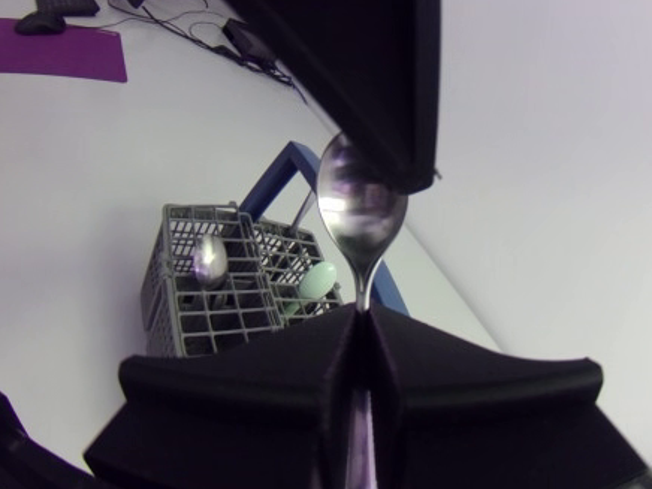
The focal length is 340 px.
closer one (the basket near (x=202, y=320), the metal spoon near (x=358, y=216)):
metal spoon
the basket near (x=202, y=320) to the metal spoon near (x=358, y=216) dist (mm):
146
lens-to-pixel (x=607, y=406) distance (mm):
510
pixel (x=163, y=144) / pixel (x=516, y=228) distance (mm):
685
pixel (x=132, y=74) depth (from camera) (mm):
518
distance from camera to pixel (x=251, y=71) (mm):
877
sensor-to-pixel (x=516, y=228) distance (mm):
636
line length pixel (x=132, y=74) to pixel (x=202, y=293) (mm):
553
